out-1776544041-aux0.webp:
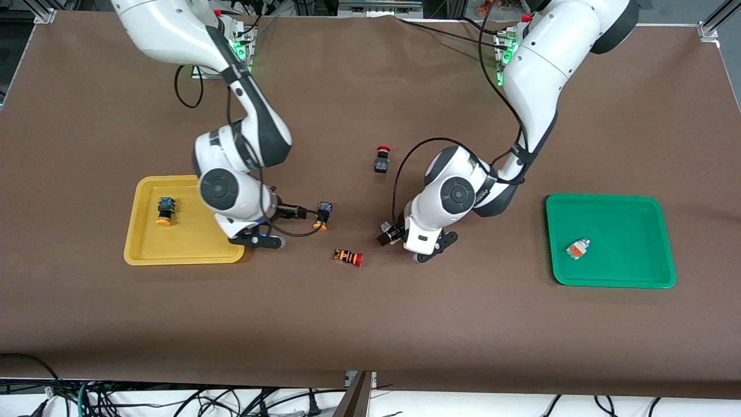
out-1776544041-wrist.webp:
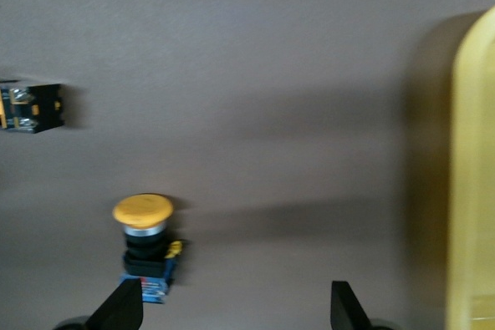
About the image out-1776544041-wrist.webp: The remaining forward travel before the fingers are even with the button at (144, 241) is 0.061 metres.
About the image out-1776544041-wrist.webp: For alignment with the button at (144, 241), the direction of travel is left.
